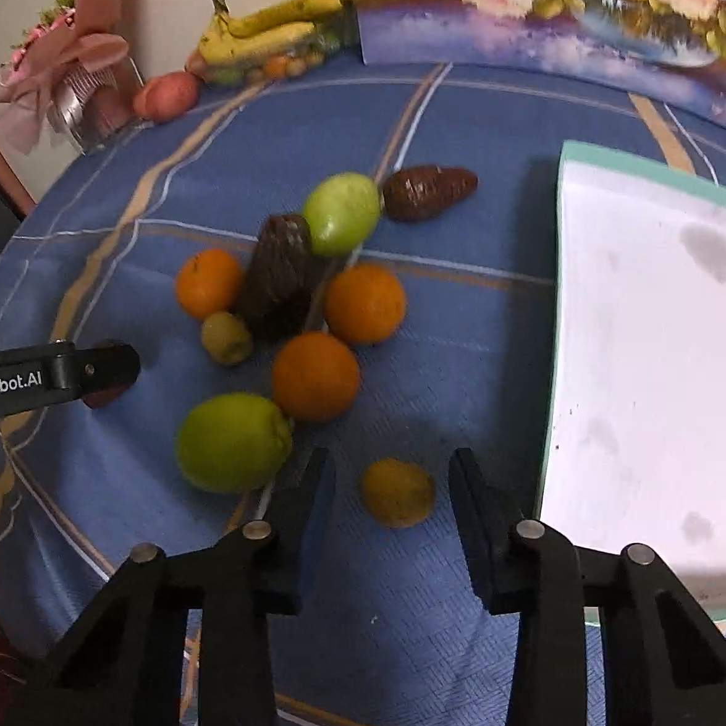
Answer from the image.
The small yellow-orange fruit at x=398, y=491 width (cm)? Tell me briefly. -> The small yellow-orange fruit at x=398, y=491: about 2.7 centimetres.
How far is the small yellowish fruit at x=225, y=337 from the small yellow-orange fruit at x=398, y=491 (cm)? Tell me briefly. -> 10.3 centimetres or so.
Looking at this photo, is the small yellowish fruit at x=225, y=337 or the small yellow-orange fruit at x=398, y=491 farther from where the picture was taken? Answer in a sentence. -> That's the small yellowish fruit.
